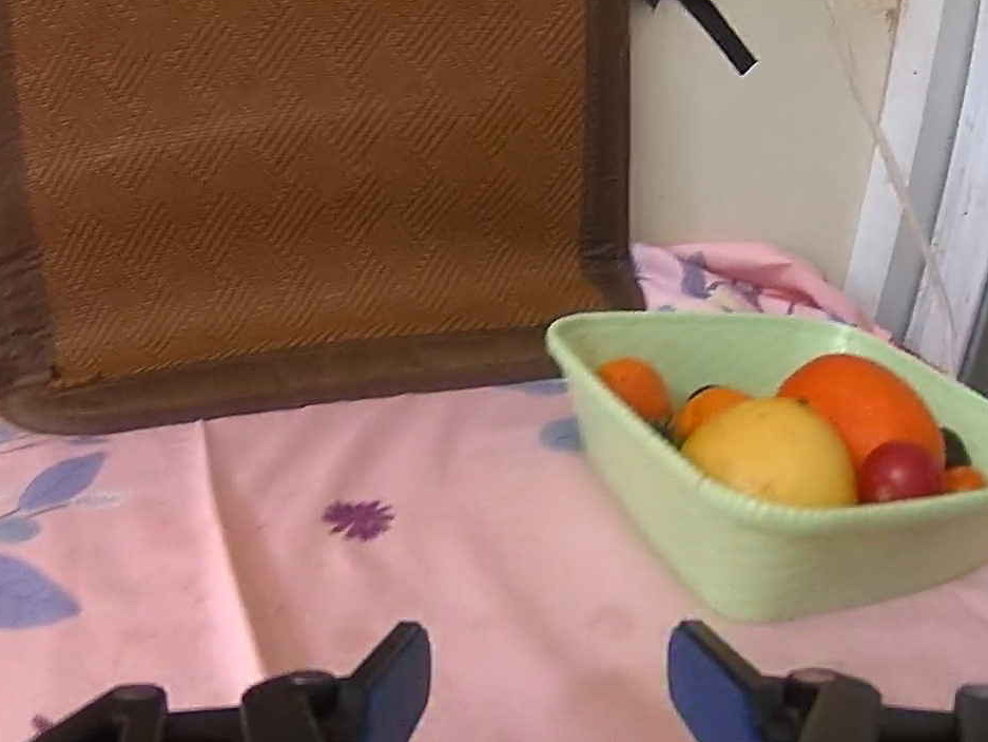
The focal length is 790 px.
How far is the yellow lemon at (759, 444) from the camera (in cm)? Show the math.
Actual size ≈ 5.1 cm
Edge pixels: (698, 426), (855, 474)
Size in pixels = √((855 − 698)² + (474 − 426)²) = 164 px
Distance = focal length × actual size ÷ size in pixels = 790 × 5.1 ÷ 164 = 24.6 cm
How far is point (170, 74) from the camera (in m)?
0.325
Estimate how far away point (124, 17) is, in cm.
30.0
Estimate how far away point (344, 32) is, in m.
0.354
